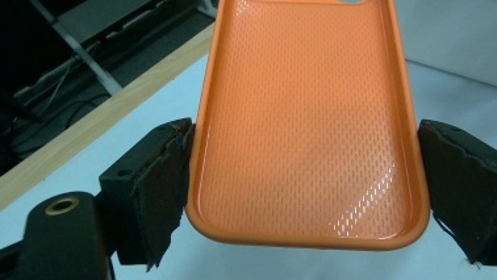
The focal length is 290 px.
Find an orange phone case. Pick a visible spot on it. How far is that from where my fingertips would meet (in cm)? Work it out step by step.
Where the fingertips would meet: at (303, 143), depth ≈ 11.2 cm
Orange phone case: at (307, 174), depth ≈ 8.8 cm
Ahead = object depth - fingertip depth = 8.8 - 11.2 = -2.4 cm
Right of the fingertips ≈ -0.1 cm
Down from the fingertips ≈ 0.8 cm
Total distance = sqrt(ahead^2 + right^2 + down^2) = sqrt((-2.4)^2 + (-0.1)^2 + 0.8^2) = 2.5 cm
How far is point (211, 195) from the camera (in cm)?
8.8
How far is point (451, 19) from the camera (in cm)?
25.2
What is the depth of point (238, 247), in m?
0.235
